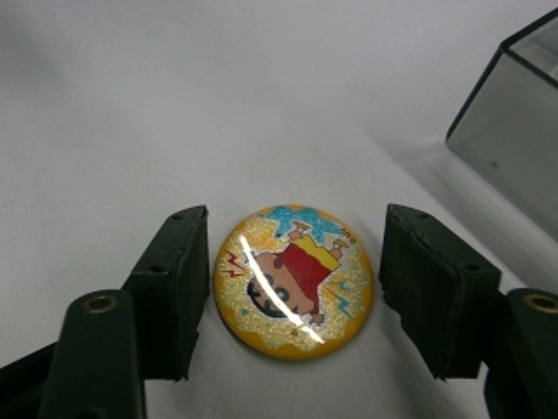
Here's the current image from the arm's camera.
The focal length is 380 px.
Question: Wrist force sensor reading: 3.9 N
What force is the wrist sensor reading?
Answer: The wrist force sensor reads 3.9 N.

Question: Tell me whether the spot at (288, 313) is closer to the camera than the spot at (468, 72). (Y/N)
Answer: Y

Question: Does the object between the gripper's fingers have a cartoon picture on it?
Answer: Yes, it does.

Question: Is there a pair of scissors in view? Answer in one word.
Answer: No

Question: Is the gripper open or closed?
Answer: The gripper is open.

